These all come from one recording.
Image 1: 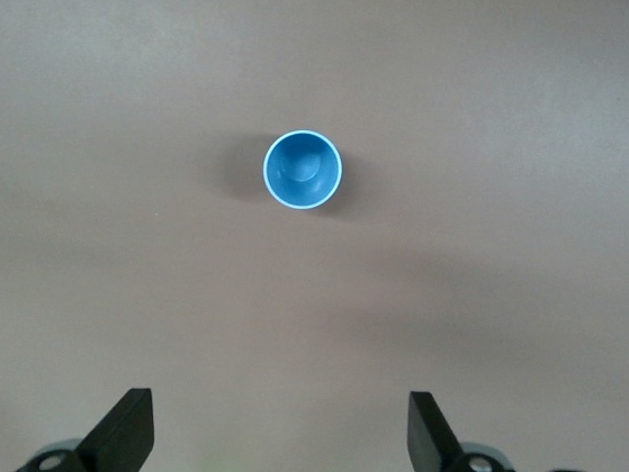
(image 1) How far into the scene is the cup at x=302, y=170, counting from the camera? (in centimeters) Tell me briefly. I'd say 54.1 centimeters.
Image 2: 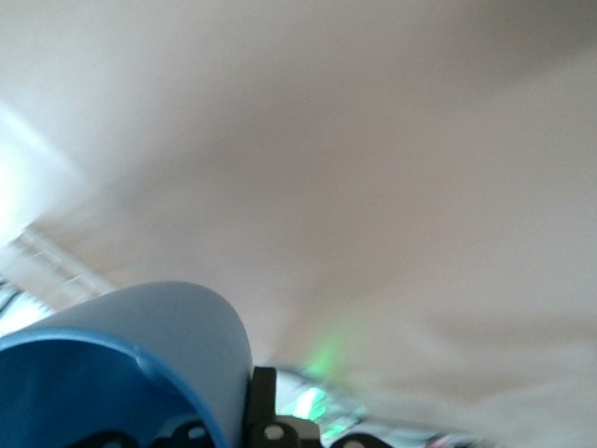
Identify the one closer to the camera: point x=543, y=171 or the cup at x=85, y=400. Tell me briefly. The cup at x=85, y=400 is the nearer one.
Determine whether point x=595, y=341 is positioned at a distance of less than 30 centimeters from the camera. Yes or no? No
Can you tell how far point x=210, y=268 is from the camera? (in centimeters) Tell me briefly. Roughly 76.8 centimeters.
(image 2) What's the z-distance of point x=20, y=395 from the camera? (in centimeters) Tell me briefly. 14.9 centimeters from the camera.
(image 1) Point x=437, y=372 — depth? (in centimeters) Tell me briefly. About 60.1 centimeters from the camera.
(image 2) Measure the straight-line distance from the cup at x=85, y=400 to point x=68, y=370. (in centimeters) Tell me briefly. Best guess: 1.3 centimeters.
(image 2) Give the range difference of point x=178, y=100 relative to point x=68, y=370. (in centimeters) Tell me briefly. Point x=178, y=100 is 33.4 centimeters farther back.
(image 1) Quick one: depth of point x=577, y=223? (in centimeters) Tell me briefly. 55.9 centimeters, roughly.
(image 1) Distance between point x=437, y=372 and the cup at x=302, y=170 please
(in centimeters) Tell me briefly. They're about 33.4 centimeters apart.
